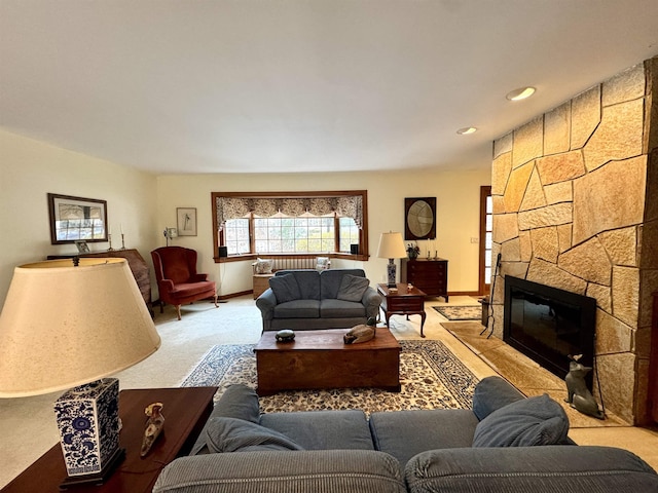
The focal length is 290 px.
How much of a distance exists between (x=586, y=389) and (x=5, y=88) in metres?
4.85

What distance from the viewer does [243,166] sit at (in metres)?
4.79

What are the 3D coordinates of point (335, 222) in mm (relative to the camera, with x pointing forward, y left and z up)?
(6230, -146, 528)

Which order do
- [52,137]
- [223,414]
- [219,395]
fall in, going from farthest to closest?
[52,137] → [219,395] → [223,414]

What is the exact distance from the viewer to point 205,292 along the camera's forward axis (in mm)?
4953

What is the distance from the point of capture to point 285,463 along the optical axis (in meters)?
0.74

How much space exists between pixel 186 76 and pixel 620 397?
12.7 feet

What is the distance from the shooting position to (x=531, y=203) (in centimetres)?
305

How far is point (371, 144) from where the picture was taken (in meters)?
3.56

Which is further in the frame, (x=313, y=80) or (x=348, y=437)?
(x=313, y=80)

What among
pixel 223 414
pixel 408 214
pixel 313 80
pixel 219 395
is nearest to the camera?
pixel 223 414

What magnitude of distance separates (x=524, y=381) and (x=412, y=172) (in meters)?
3.96

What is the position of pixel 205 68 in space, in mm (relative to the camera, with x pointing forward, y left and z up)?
(1841, 800, 1152)

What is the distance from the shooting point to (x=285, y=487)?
69 cm

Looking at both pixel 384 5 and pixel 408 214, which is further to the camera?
pixel 408 214

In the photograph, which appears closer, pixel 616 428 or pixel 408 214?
pixel 616 428

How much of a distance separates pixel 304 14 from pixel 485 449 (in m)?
1.91

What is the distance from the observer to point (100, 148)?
11.7ft

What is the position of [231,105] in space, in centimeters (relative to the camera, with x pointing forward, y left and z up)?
(237, 81, 118)

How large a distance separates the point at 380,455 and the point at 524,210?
3266 millimetres

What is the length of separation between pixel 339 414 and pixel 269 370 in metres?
1.06

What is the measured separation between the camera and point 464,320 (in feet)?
14.0

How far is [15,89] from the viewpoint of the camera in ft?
6.73
